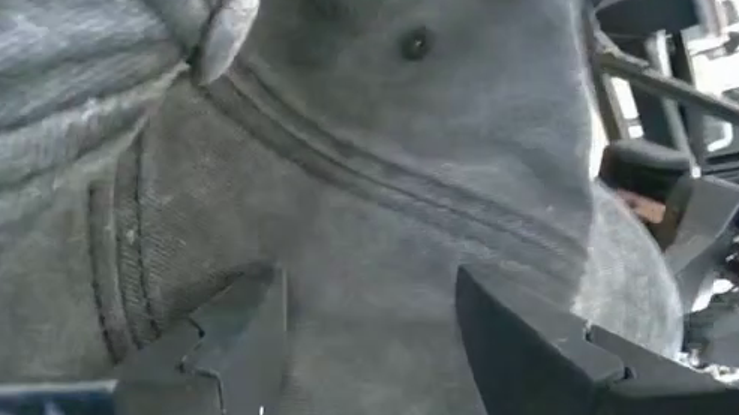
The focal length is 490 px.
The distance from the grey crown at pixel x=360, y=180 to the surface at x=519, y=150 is 5 cm.
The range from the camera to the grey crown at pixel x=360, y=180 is 13 cm.
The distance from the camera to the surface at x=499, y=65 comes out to 14 cm.
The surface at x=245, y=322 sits 7 cm from the camera.
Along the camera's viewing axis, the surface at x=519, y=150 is 14 cm out.
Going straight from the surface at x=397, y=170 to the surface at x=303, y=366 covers 6 cm.
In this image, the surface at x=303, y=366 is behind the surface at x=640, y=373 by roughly 5 cm.
